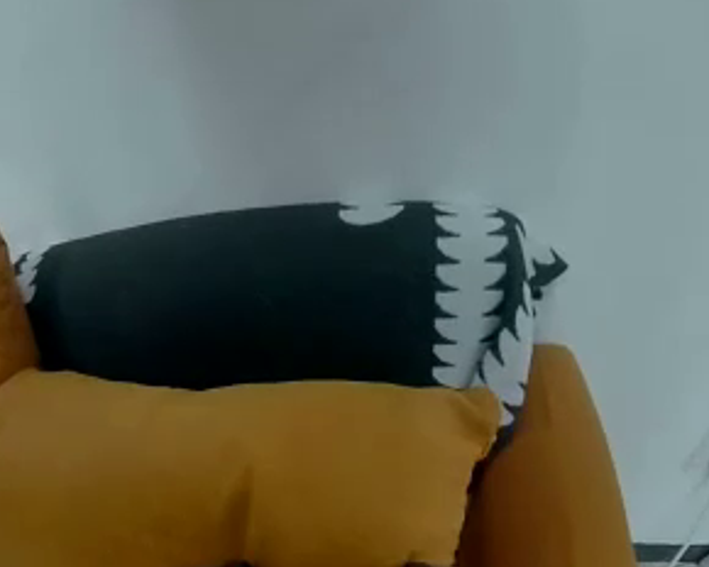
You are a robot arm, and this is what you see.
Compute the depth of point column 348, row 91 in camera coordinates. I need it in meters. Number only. 0.262
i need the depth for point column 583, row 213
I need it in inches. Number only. 10.4
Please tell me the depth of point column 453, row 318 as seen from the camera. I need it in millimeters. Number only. 244
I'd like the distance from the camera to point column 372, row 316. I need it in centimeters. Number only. 25.6
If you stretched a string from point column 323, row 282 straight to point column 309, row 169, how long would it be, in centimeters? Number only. 9.5
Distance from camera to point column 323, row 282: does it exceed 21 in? No.
